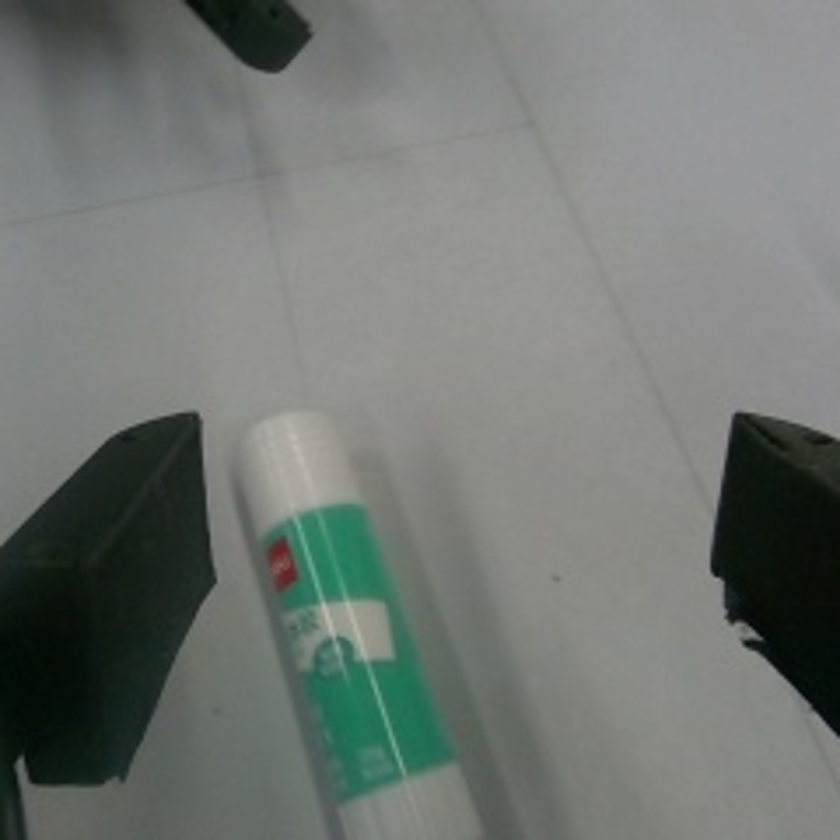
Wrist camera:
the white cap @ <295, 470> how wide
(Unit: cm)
2.4
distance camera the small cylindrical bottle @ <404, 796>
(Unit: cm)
13.8
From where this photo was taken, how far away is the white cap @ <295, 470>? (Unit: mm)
167
